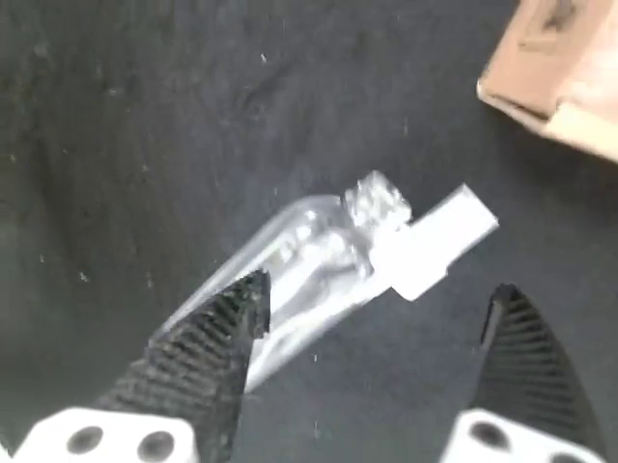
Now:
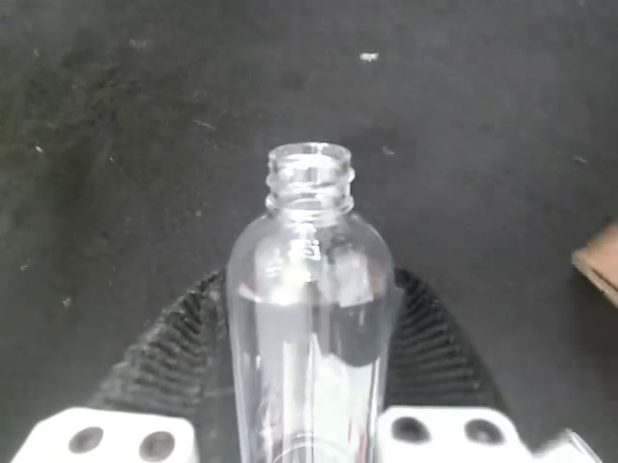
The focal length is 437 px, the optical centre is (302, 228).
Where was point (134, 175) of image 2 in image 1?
[83, 154]
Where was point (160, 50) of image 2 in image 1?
[56, 48]
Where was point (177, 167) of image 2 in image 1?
[109, 136]
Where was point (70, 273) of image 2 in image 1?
[75, 250]
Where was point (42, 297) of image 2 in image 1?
[65, 277]
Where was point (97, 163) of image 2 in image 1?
[54, 155]
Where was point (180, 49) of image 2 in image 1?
[69, 41]
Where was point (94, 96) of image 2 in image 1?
[29, 104]
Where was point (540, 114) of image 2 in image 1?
out of view
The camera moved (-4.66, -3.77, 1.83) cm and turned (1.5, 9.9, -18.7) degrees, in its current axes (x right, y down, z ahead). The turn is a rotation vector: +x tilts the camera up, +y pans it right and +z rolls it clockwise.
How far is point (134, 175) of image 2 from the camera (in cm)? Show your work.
Same point in image 1: (83, 154)
Lens distortion: small
Without the rotation = (83, 154) rotated by (-1.5, -9.9, 18.7) degrees = (21, 73)
Parallax in x = 21 - 134 = -113 px
Pixels from centre = 21 - 302 = -281 px
Depth = (focal length · move right - pixels from centre · move ahead) / parallax = (437 · (-4.66) - (-281) · 1.83) / (-113) = (-2036.42 - (-514.23)) / (-113) = -1522.19 / (-113) = 13.5 cm
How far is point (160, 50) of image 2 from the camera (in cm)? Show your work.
Same point in image 1: (56, 48)
Lens distortion: small
Without the rotation = (56, 48) rotated by (-1.5, -9.9, 18.7) degrees = (31, -46)
Parallax in x = 31 - 160 = -129 px
Pixels from centre = 31 - 302 = -271 px
Depth = (focal length · move right - pixels from centre · move ahead) / parallax = (437 · (-4.66) - (-271) · 1.83) / (-129) = (-2036.42 - (-495.93)) / (-129) = -1540.49 / (-129) = 11.9 cm
